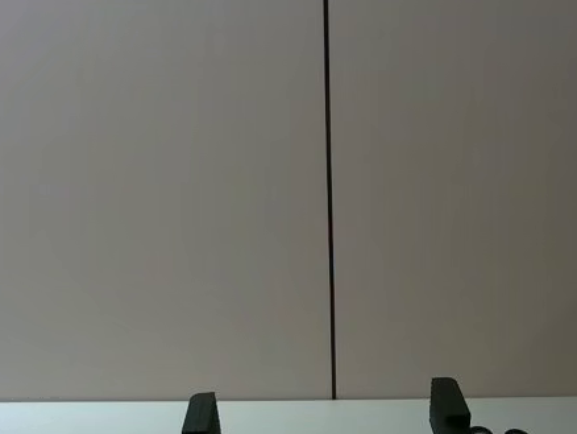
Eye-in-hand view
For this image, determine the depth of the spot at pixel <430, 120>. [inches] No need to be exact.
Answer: Roughly 18 in from the viewpoint.
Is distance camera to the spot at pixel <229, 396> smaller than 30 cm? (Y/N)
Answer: N
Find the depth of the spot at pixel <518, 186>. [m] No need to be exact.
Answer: Roughly 0.47 m.
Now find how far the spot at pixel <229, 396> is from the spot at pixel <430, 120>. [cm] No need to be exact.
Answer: Approximately 35 cm.
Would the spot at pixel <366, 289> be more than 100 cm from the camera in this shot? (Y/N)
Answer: N
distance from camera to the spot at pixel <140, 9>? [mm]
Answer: About 456 mm from the camera.
